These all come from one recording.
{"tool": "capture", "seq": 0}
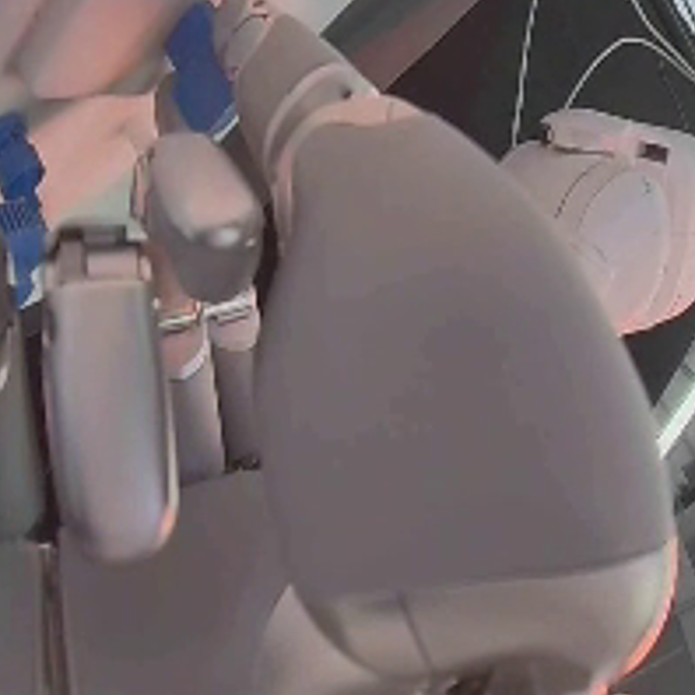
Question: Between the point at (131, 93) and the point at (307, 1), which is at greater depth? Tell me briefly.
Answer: Farther: the point at (307, 1)

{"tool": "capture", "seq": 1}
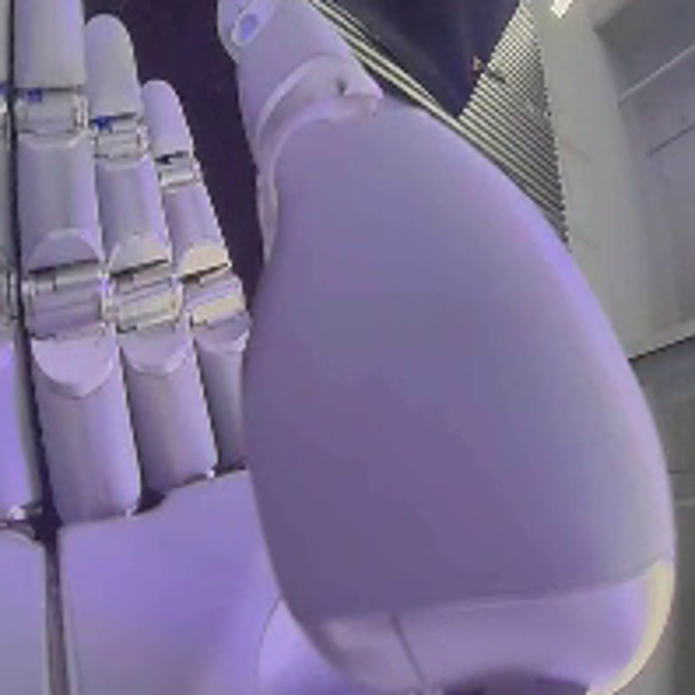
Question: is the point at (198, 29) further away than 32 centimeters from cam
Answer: Yep.

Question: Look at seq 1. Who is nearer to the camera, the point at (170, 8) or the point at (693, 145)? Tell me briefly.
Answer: The nearer one is the point at (170, 8).

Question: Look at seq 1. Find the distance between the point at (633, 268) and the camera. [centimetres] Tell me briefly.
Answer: 206.6 centimeters, roughly.

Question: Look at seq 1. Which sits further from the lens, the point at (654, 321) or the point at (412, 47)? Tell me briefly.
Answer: Looks like the point at (654, 321).

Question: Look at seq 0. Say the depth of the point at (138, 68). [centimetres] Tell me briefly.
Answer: 11.5 centimeters from the camera.

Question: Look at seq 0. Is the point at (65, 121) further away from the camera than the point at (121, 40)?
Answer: Yep.

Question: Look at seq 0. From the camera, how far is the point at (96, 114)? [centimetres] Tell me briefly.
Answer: 13.2 centimeters from the camera.

